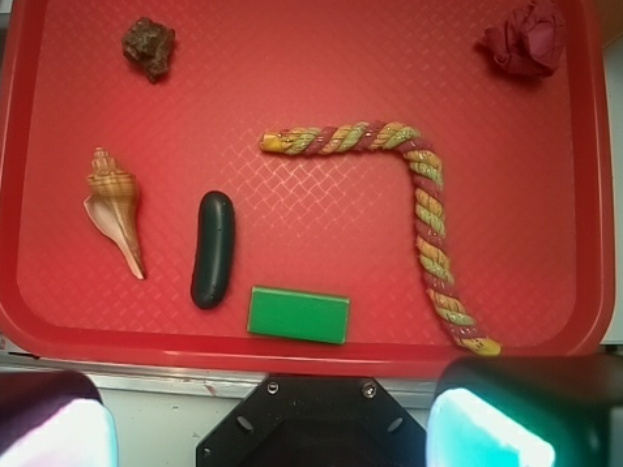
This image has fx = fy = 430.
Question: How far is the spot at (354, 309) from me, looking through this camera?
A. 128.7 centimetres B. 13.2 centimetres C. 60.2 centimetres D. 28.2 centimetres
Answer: D

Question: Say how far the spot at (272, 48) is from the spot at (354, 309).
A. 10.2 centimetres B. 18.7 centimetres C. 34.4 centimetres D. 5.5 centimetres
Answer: B

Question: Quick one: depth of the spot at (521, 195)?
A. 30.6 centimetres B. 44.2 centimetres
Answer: A

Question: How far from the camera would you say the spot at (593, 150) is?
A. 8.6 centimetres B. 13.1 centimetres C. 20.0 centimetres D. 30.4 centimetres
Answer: D

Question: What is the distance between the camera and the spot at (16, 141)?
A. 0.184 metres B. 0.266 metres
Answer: B

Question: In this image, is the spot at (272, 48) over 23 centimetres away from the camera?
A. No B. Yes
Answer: B

